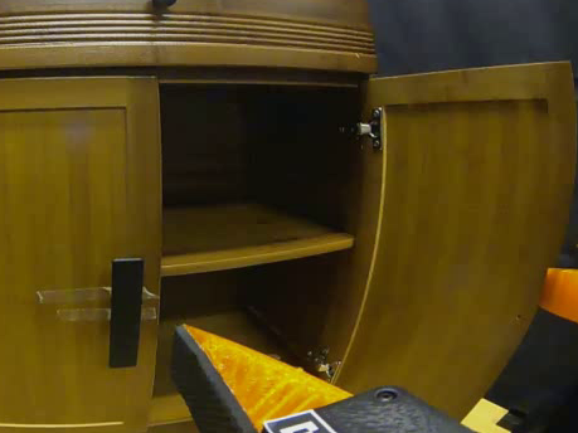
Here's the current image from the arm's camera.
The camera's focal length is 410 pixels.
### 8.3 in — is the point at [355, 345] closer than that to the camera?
nope

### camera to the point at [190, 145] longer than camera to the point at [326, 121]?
yep

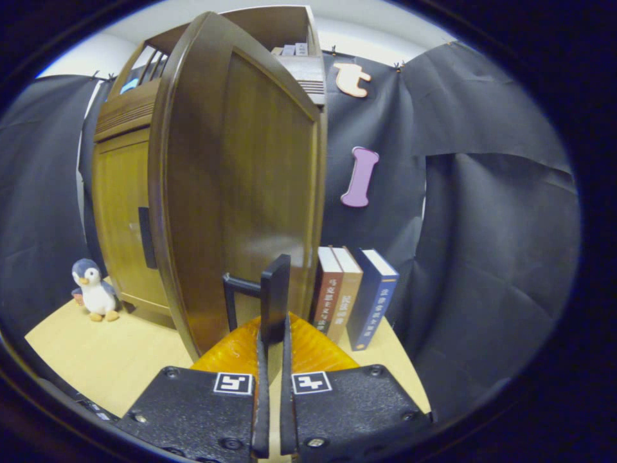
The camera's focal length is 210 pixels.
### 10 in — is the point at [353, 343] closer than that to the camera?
nope

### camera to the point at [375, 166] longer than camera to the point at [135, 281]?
yep

